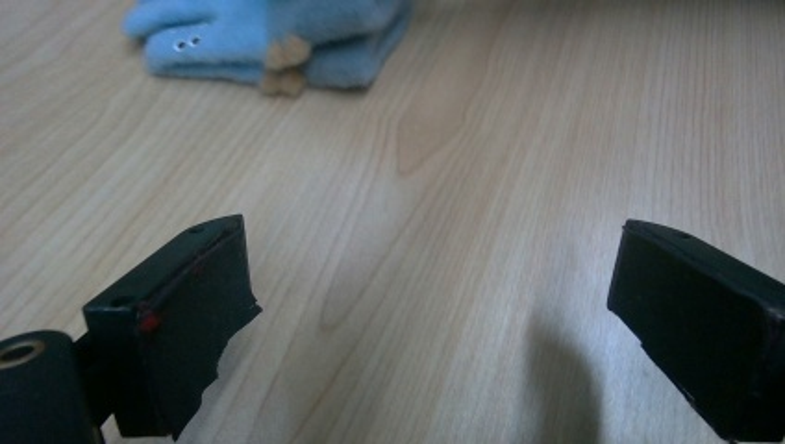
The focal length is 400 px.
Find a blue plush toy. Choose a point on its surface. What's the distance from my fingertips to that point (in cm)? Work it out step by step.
Where the fingertips would meet: pixel (426, 248), depth ~ 11.4 cm
Blue plush toy: pixel (276, 43), depth ~ 15.2 cm
Ahead = object depth - fingertip depth = 15.2 - 11.4 = 3.8 cm
Right of the fingertips ~ -5.4 cm
Down from the fingertips ~ -7.6 cm
Distance = sqrt(ahead**2 + right**2 + down**2) = sqrt(3.8**2 + (-5.4)**2 + (-7.6)**2) = 10.1 cm
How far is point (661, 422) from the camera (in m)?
0.097
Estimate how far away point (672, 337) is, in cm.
7.5
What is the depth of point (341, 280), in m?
0.121
